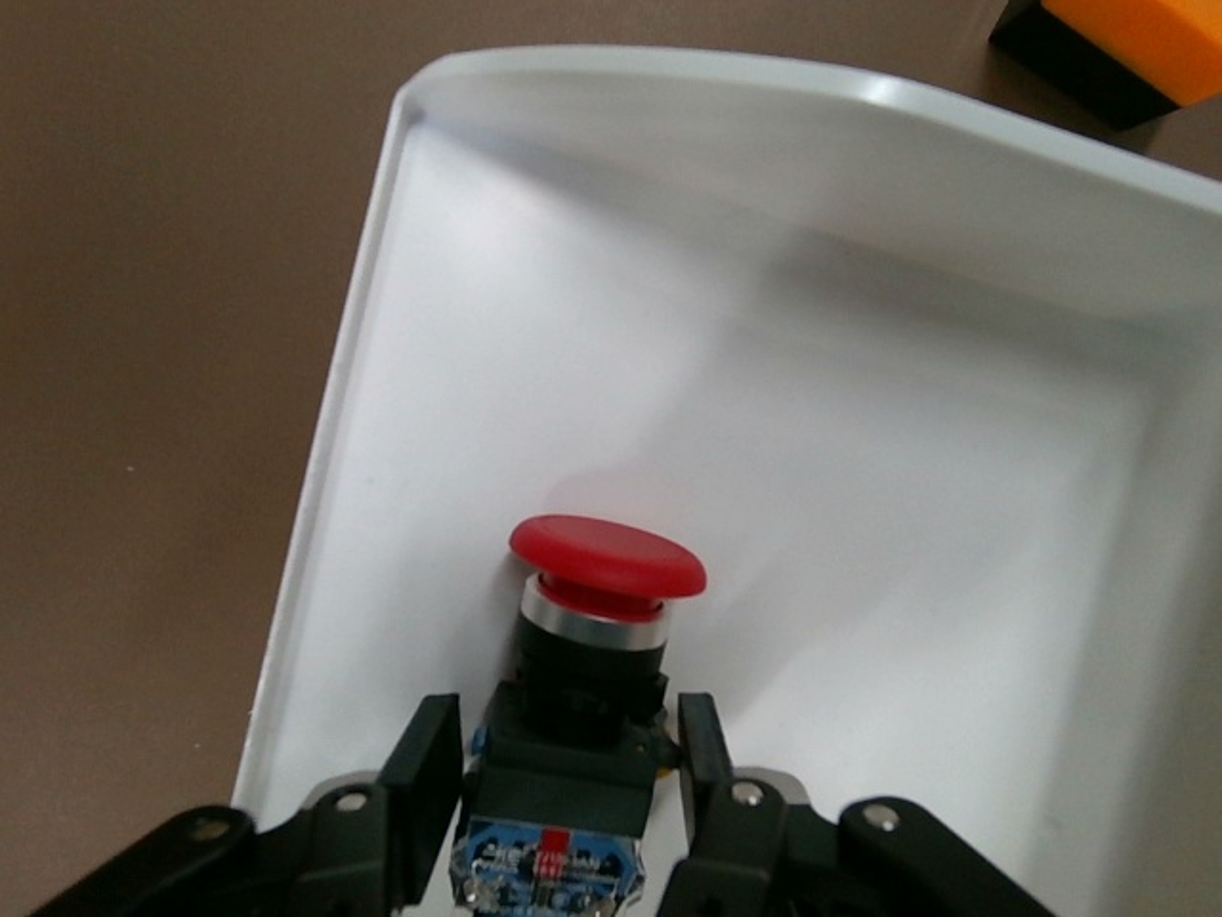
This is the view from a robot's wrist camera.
- What's the camera's distance to the red-capped push button near (604, 568)? (Unit: mm)
- Roughly 134 mm.
- I'm curious how long the red-capped push button near (604, 568) is. (Unit: mm)
- Roughly 37 mm.
